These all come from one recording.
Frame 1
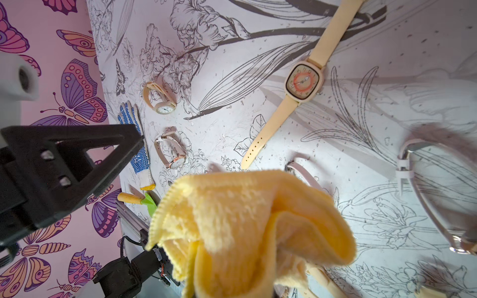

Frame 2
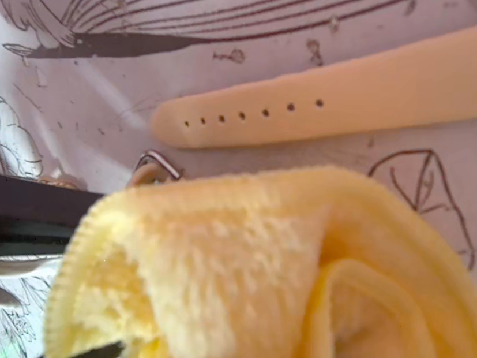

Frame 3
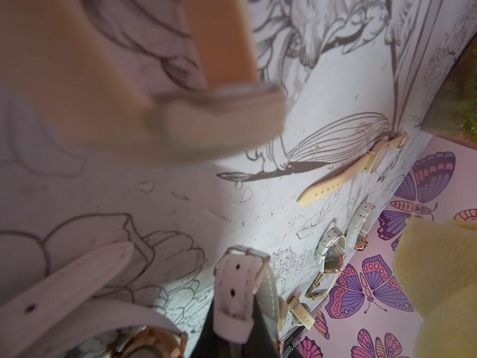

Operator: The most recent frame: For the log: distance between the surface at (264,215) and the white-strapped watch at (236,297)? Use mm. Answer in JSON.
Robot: {"result_mm": 55}
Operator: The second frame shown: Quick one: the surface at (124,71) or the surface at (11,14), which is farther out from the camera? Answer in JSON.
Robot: {"result": "surface at (11,14)"}
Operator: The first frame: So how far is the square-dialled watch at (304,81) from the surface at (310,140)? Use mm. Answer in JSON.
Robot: {"result_mm": 57}
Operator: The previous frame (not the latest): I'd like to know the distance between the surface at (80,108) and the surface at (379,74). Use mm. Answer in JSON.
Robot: {"result_mm": 106}
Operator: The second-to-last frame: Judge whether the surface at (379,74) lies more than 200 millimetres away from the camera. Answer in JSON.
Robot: {"result": false}
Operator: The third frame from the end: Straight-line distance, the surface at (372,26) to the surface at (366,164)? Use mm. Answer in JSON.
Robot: {"result_mm": 108}
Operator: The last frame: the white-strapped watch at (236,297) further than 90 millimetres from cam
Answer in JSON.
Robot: {"result": false}
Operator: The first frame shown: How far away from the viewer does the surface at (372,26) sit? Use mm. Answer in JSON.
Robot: {"result_mm": 134}
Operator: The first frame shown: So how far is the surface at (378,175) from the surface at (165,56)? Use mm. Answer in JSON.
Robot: {"result_mm": 340}
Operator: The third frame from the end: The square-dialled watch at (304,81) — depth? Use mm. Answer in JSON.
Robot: {"result_mm": 165}
